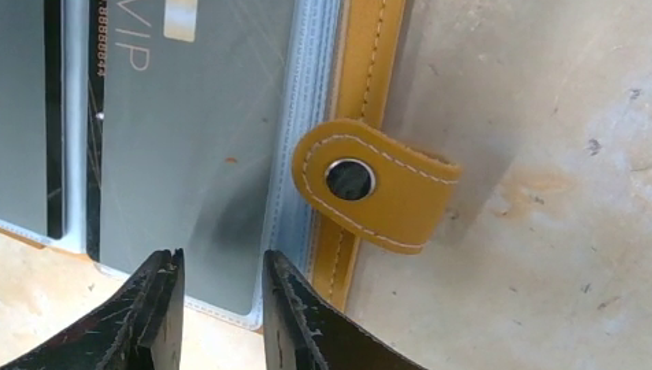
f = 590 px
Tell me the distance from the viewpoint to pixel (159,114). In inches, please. Around 5.7 inches
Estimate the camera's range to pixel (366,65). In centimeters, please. Around 13.0 centimeters
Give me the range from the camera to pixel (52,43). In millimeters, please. Around 151 millimeters
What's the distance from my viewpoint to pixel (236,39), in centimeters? Around 13.2 centimeters
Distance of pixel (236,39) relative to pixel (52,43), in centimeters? Around 5.7 centimeters
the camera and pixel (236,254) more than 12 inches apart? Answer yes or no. No
